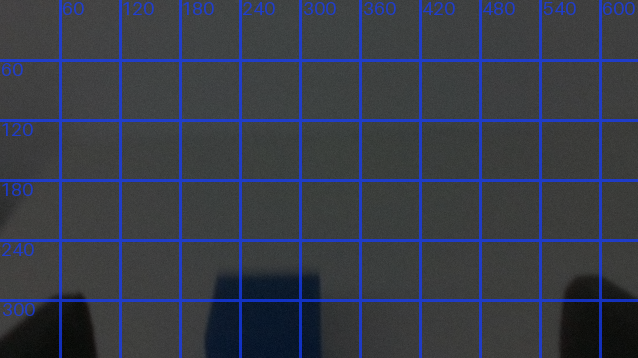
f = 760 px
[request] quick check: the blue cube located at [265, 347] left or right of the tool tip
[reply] left
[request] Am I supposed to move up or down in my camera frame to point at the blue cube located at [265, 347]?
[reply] down
